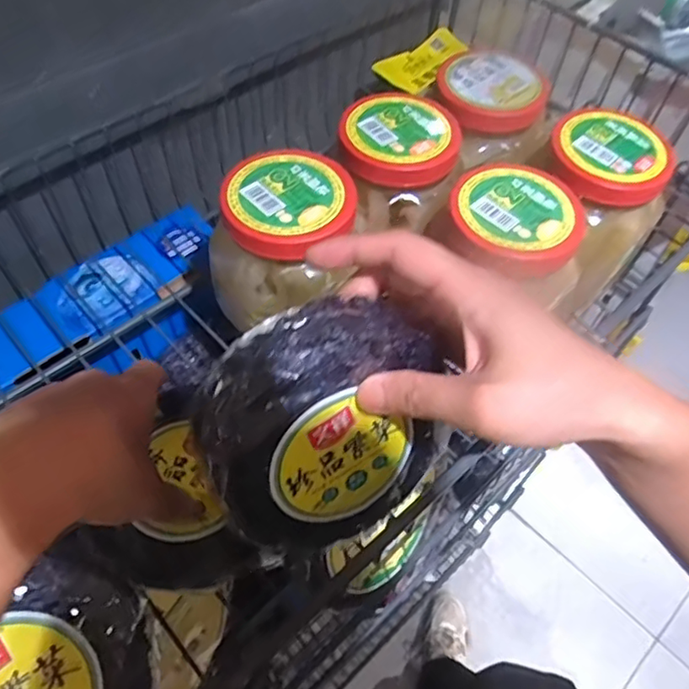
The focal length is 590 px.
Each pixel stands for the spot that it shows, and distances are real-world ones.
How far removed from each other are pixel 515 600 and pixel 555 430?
139.5 cm

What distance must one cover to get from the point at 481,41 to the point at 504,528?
1.232 metres

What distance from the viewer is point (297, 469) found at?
1.001 feet

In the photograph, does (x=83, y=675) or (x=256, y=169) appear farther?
(x=256, y=169)

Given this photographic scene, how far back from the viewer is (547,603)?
148.0 centimetres

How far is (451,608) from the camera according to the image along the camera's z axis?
1.423 meters

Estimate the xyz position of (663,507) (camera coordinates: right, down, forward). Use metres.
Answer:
(0.168, 0.086, 0.310)

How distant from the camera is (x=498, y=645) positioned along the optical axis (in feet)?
4.637

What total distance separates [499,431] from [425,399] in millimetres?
37

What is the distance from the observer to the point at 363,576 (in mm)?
594

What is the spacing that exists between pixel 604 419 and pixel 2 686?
0.983 ft

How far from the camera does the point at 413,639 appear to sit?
1.407 metres

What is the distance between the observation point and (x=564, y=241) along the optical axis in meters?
0.372

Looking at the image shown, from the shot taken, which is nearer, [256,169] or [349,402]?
[349,402]

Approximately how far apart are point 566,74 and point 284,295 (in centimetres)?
46.2

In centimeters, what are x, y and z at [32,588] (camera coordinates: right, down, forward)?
(-15.0, 11.7, 28.4)

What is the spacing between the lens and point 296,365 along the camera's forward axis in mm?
278

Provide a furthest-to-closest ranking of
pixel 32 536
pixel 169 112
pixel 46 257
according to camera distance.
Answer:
pixel 46 257 > pixel 169 112 > pixel 32 536

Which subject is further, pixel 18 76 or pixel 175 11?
pixel 175 11

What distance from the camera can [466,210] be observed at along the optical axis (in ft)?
1.249

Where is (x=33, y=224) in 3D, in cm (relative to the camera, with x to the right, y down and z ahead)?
(-28.8, -11.1, 54.5)

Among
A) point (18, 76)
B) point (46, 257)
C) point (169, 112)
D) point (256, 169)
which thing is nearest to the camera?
point (256, 169)

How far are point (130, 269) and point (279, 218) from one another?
0.248m
